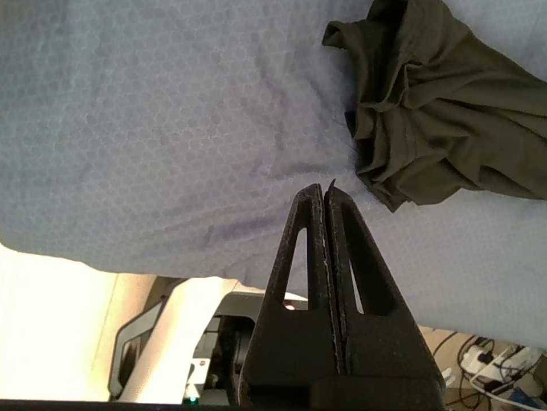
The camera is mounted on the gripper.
closer one? point 162,390 / the garment at 466,125
=> the garment at 466,125
Along the optical axis, what's the offset from point 411,257 to point 48,277 (inches)?
=> around 19 inches
Need depth of point 241,223 from the camera. (in inches)
=> around 11 inches
depth of point 368,19
(in inches)
=> around 10 inches
How far is point 511,268 from where the picture was taken (inches)?
=> around 15 inches
